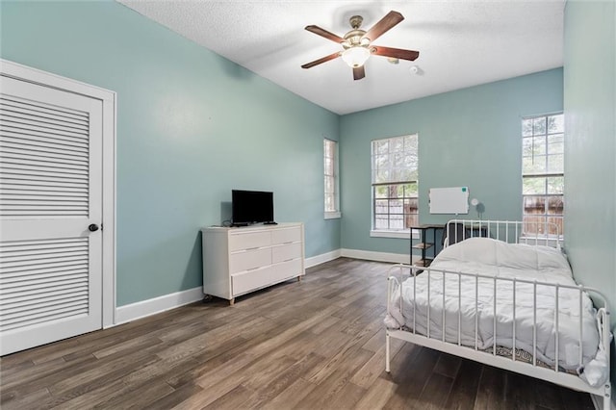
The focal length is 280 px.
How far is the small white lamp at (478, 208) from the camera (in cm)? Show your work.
Edge pixels: (472, 198), (482, 217)
True span ≈ 35.1 cm
Span in the image = √((482 - 472)² + (217 - 198)²) = 21 px
Depth = focal length · true span / span in the image = 280 · 35.1 / 21 = 468.0 cm
